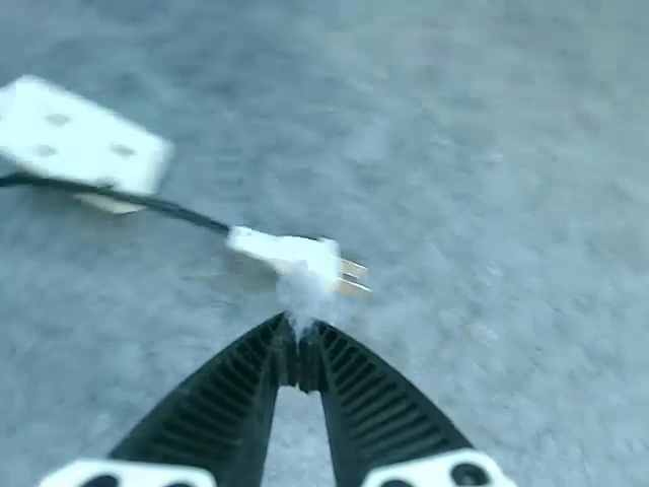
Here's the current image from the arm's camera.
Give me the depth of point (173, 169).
0.171 m

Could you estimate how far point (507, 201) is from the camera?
0.188 m

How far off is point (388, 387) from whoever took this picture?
0.099 m

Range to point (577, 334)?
0.199 m

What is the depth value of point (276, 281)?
0.180 m

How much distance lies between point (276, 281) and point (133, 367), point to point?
0.064 m

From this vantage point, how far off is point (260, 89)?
0.172 m

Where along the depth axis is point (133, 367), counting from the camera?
0.177 m

